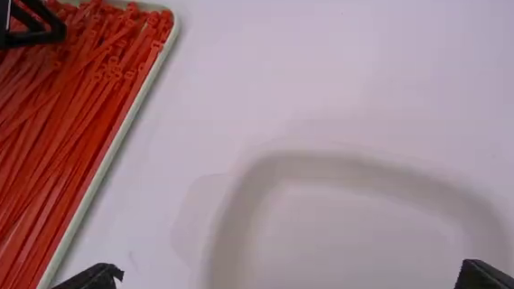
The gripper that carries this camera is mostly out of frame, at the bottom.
the dish at (x=358, y=239) L-R distance from jaws (inches)	2.0 to the right
tool tip to the dish at (x=358, y=239) along axis (inches)	5.2
